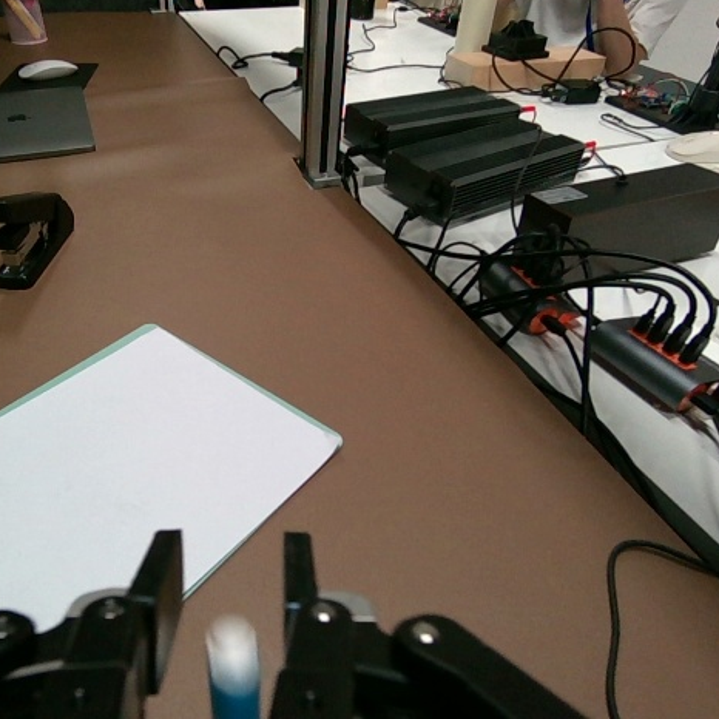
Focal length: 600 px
| measured fingertip distance to the blue marker seen at (x=232, y=641) | 32 millimetres |
| TCP to the clipboard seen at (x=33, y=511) along tool axis | 221 millimetres |
| required lateral move for the clipboard | Left |
